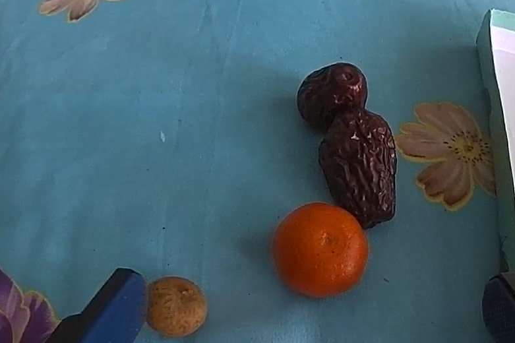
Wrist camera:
1. Scanning this image left to right, as in English, would you reach the small brown fruit seen at [174, 300] after or before the centre? Return JSON.
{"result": "before"}
2. If you scatter-plot the objects' pixel coordinates on matplotlib's default y-up axes without inverting them, which of the wrinkled dark date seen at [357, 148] or the small orange seen at [321, 249] is plotted lower? Return JSON.
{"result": "the wrinkled dark date"}
3. Picture this frame reflected across its vertical center line. On which side of the small brown fruit seen at [174, 300], right or left, does the wrinkled dark date land? Return JSON.
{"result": "left"}
4. Were the photo reflected across its vertical midline, where would the wrinkled dark date end up, right or left? Return JSON.
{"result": "left"}
